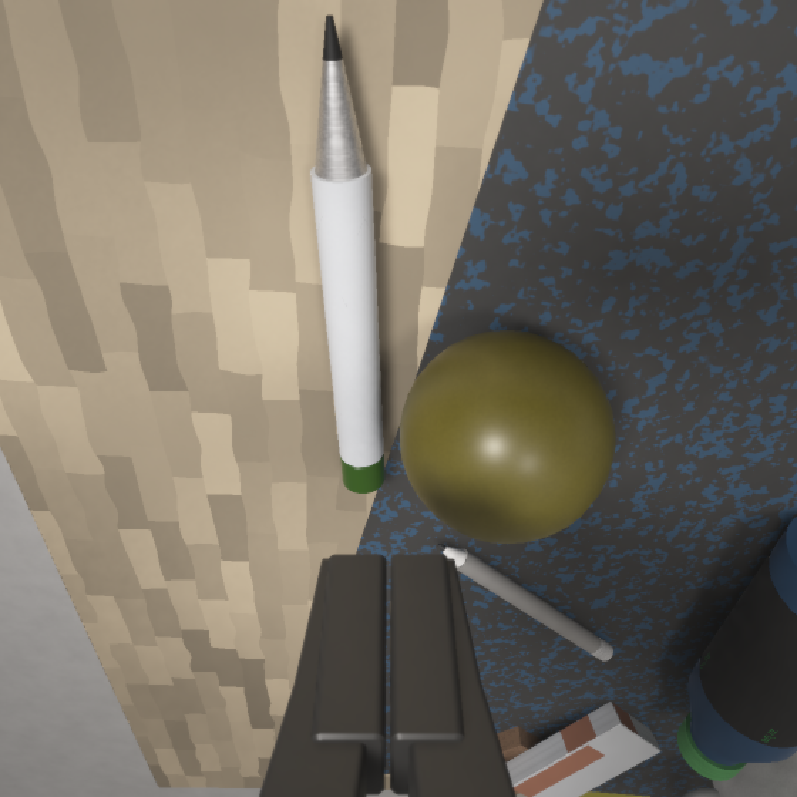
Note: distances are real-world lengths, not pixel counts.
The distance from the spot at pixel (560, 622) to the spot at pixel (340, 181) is 21.0 cm.
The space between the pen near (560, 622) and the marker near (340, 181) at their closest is 4.4 cm.
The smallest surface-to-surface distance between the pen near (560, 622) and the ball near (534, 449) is 5.6 cm.
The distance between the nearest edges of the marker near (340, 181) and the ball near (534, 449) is 1.1 cm.
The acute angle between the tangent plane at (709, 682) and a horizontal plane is 89°.
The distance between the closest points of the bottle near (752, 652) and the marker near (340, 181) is 14.1 cm.
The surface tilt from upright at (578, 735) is 0°.
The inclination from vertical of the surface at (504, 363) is 8°.
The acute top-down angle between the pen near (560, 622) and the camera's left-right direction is 45°.
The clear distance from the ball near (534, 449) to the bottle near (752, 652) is 9.5 cm.
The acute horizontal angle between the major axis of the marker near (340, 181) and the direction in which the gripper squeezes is 88°.
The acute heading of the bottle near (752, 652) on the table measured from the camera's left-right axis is 88°.
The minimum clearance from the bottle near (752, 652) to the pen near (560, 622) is 3.6 cm.
